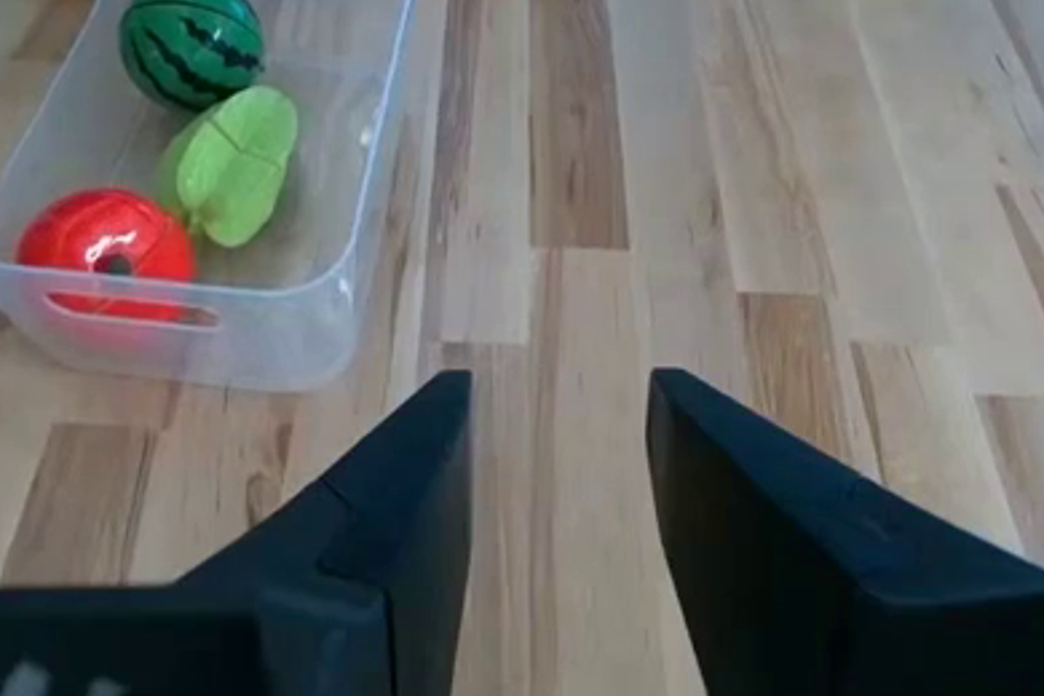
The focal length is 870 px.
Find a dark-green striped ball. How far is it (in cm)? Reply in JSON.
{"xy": [191, 38], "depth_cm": 36.1}
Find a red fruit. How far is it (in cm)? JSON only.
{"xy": [103, 231], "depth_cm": 30.0}
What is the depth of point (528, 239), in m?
0.376
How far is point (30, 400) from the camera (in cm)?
32.0
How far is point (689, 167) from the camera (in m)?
0.406
